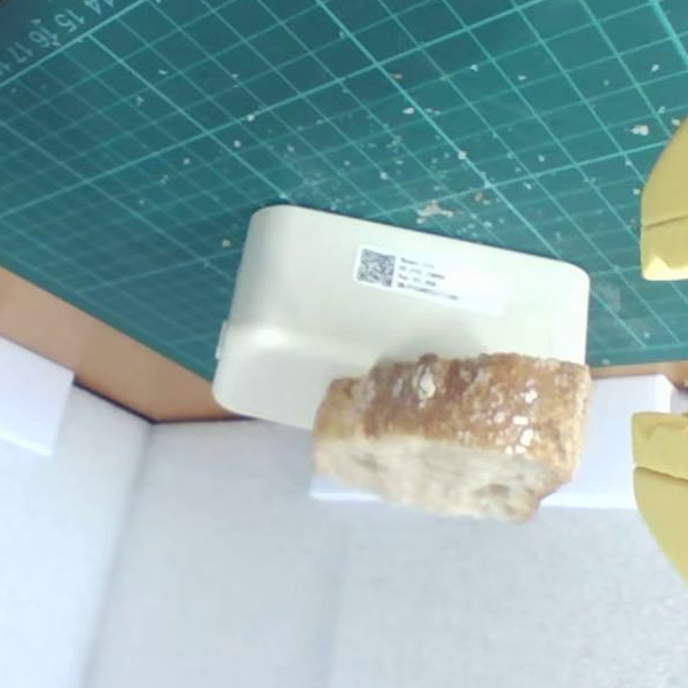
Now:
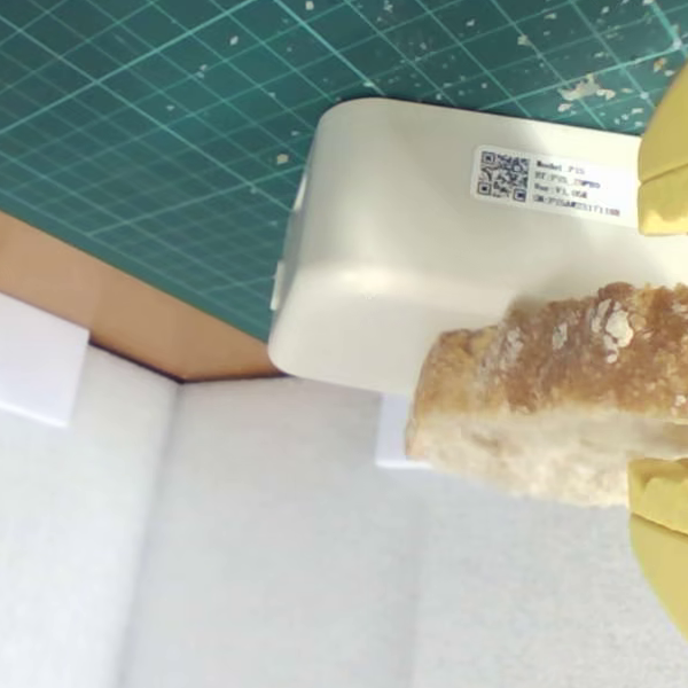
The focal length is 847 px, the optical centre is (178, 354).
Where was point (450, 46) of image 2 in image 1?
[336, 176]
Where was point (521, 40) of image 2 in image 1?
[382, 175]
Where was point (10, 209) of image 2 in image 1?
[15, 269]
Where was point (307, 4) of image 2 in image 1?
[236, 142]
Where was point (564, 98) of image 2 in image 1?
[419, 214]
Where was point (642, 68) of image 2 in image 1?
[468, 198]
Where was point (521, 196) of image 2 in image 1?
[388, 283]
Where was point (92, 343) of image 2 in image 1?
[76, 383]
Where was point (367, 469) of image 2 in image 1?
[303, 500]
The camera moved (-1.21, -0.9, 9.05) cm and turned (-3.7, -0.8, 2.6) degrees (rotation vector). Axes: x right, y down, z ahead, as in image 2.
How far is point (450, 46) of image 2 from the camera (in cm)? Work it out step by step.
Same point in image 1: (336, 176)
Lens distortion: small
Without the rotation = (336, 176) rotated by (3.7, 0.8, -2.6) degrees = (341, 110)
Shift in x = 341 - 450 = -109 px
Pixels from centre = 341 - 178 = 163 px
Depth = (focal length × move right - pixels from centre × move ahead) / shift = (847 × (-1.21) - 163 × 9.05) / (-109) = (-1024.87 - 1475.15) / (-109) = -2500.02 / (-109) = 22.9 cm
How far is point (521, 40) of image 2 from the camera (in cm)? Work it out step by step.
Same point in image 1: (382, 175)
Lens distortion: small
Without the rotation = (382, 175) rotated by (3.7, 0.8, -2.6) degrees = (388, 107)
Shift in x = 388 - 521 = -133 px
Pixels from centre = 388 - 178 = 210 px
Depth = (focal length × move right - pixels from centre × move ahead) / shift = (847 × (-1.21) - 210 × 9.05) / (-133) = (-1024.87 - 1900.5) / (-133) = -2925.37 / (-133) = 22.0 cm
